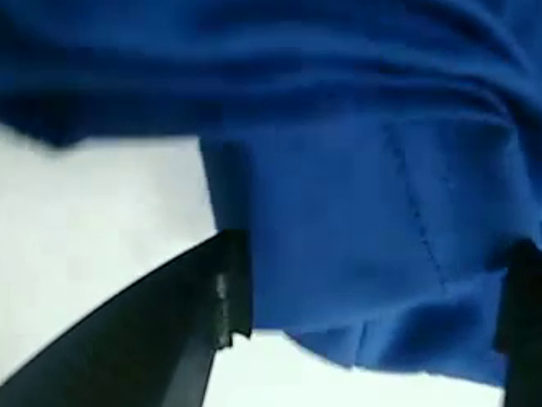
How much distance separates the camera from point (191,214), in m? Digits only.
0.162
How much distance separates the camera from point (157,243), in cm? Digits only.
16.8
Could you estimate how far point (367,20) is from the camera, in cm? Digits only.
11.5
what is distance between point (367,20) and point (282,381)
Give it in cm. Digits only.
10.4
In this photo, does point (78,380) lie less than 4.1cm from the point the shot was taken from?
No.
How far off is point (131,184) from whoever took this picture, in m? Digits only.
0.159
